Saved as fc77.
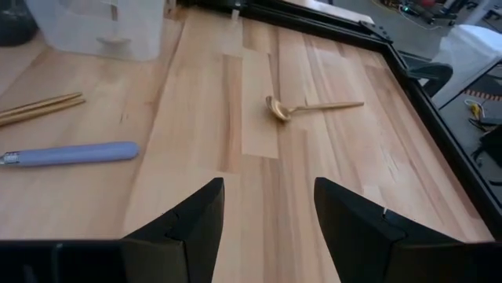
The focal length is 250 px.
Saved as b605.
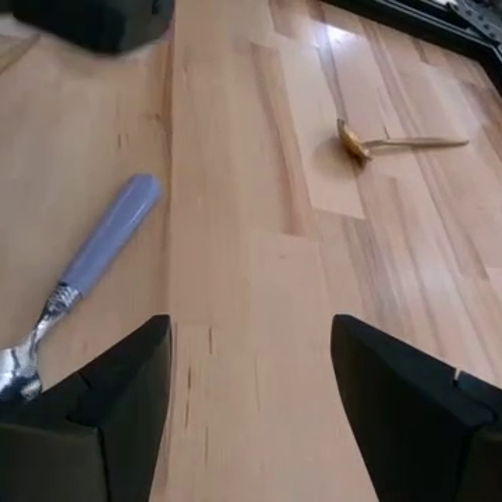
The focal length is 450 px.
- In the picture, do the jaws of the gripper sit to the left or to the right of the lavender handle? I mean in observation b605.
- right
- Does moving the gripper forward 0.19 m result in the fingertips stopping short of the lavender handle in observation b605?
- no
